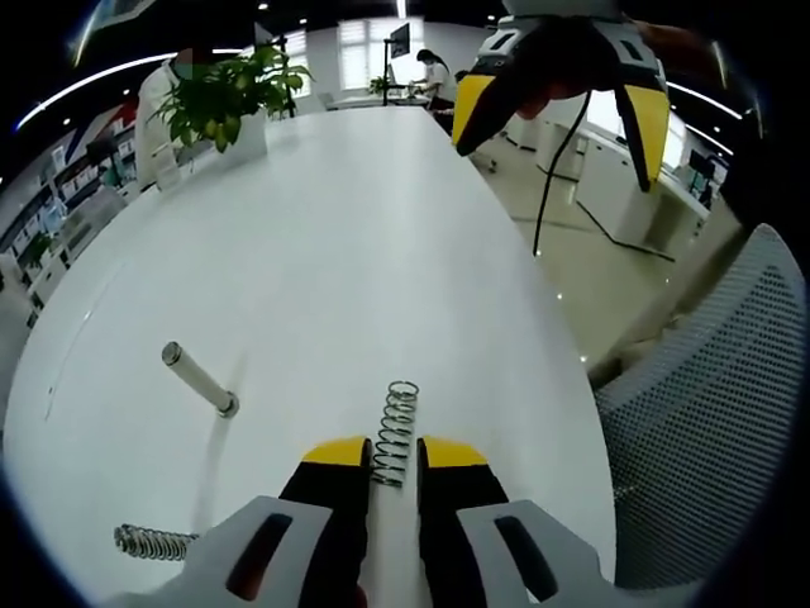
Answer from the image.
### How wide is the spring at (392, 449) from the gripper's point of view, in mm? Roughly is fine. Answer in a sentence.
I'd estimate 16 mm.

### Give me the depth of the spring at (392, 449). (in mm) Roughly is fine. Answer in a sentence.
It's roughly 120 mm from the lens.

